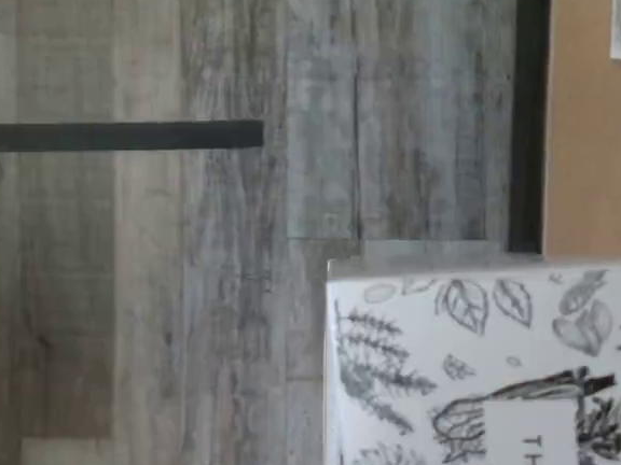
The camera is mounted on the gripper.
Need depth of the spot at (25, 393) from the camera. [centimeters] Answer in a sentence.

The spot at (25, 393) sits about 45.1 centimeters away.

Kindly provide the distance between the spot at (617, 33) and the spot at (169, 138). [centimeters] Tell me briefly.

About 28.1 centimeters, straight-line.

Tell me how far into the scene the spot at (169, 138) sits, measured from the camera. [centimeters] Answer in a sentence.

Its depth is about 44.6 centimeters.

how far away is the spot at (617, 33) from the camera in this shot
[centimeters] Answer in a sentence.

The depth is 35.3 centimeters.

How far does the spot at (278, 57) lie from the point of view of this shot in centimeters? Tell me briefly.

44.3 centimeters from the camera.

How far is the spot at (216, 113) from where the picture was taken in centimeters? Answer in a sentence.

I'd estimate 44.5 centimeters.

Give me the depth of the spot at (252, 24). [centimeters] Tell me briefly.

Looks like 44.3 centimeters.

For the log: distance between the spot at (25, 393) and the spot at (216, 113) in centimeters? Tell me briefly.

Around 23.3 centimeters, point to point.

